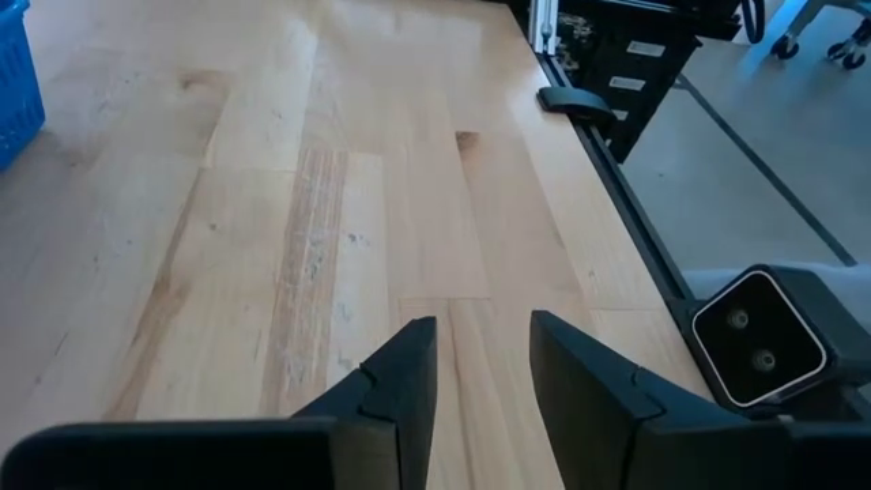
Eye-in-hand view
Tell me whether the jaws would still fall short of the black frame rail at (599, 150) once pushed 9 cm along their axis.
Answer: yes
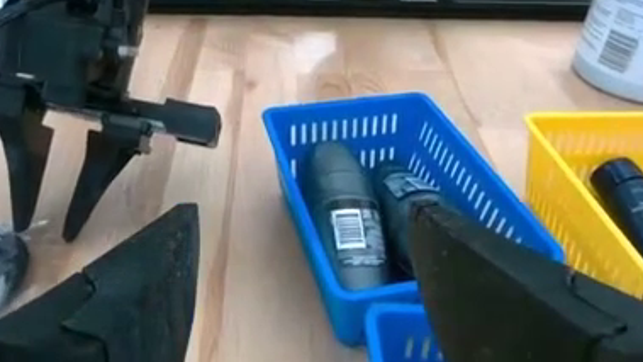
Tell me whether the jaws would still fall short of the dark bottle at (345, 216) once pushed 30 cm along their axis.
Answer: no
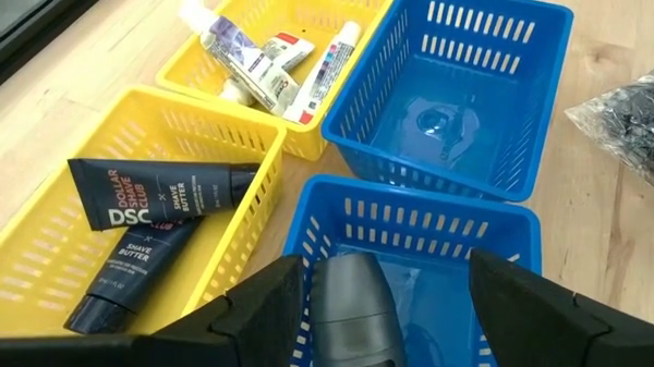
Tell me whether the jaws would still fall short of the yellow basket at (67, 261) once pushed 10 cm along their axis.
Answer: no
